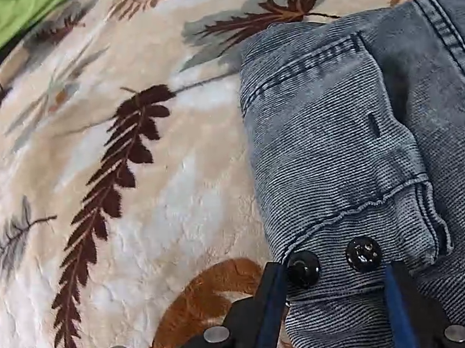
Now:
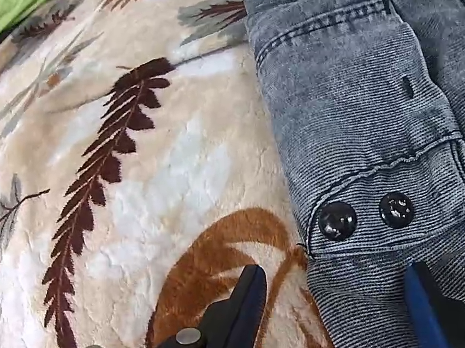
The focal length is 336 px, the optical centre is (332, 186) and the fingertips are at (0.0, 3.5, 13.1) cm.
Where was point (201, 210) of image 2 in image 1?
[193, 255]
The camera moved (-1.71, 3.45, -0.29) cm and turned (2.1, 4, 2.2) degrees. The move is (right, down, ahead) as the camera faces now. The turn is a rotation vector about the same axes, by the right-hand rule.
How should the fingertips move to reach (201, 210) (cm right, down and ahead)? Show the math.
In image 1: (193, 255)
Lens distortion: too large to triangulate
Depth ≈ 16.4 cm
Right of the camera ≈ -6.8 cm
Down from the camera ≈ 1.3 cm
Offset = (right, down, depth) - fingertips = (-6.8, 1.3, 16.4) - (0.0, 3.5, 13.1) = (-6.8, -2.2, 3.3) cm
Is that point where the fingertips would close? no
